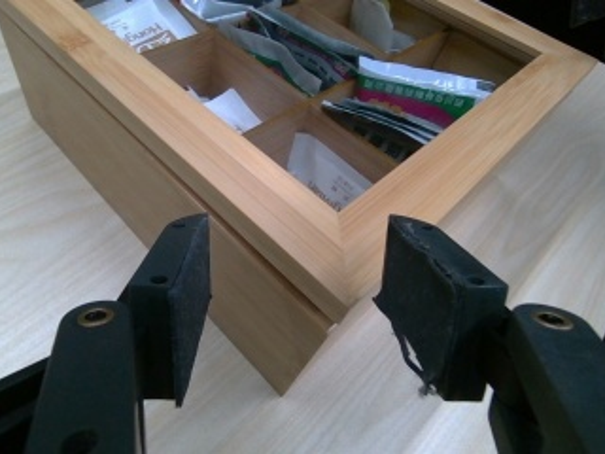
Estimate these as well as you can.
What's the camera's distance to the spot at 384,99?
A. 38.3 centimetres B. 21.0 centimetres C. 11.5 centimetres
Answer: B. 21.0 centimetres
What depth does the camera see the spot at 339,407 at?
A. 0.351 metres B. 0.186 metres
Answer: B. 0.186 metres
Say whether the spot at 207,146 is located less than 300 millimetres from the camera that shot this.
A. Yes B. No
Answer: A. Yes
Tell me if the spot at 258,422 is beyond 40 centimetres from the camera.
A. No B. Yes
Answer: A. No
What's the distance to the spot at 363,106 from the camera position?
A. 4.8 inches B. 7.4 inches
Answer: B. 7.4 inches
